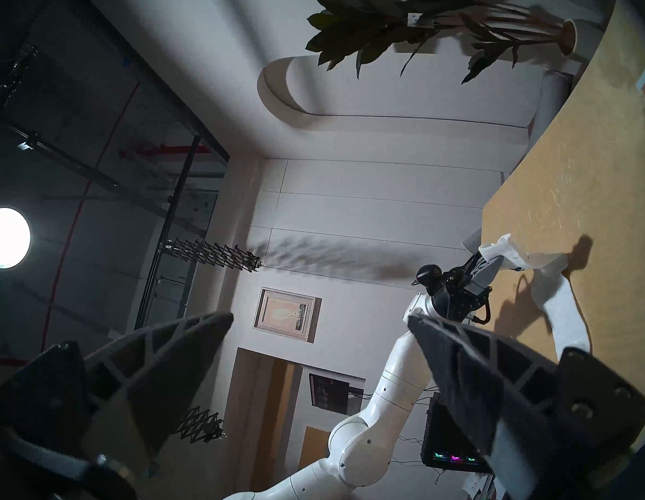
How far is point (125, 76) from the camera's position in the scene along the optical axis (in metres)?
2.72

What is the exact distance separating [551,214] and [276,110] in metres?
2.33

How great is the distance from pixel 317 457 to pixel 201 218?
382.3 centimetres

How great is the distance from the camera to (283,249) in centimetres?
259.4

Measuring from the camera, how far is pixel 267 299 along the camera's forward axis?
98.66 inches

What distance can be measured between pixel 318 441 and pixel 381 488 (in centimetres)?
76.1

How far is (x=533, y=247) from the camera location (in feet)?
1.47

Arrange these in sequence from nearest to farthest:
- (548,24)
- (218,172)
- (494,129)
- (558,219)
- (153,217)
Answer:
(558,219)
(548,24)
(494,129)
(153,217)
(218,172)

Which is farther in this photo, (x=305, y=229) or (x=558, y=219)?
(x=305, y=229)

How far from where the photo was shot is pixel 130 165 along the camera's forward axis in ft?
10.78

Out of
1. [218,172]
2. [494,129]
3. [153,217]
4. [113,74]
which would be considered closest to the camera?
[494,129]

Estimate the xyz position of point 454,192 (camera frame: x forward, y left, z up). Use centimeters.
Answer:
(235.3, -119.9, 51.6)

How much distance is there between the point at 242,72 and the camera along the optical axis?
71.44 inches

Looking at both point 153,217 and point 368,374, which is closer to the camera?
point 368,374

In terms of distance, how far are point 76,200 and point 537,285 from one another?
3808mm

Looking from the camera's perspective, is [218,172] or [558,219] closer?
[558,219]

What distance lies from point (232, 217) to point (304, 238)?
837 mm

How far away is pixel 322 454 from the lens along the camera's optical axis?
240.8 centimetres

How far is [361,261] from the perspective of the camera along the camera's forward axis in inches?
94.22

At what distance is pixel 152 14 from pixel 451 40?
6.169 ft

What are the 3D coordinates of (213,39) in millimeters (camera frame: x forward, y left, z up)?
(1553, 728, 1403)

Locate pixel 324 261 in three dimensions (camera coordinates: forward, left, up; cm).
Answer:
(246.9, -2.4, -11.1)

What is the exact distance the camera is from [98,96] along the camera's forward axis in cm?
250.7
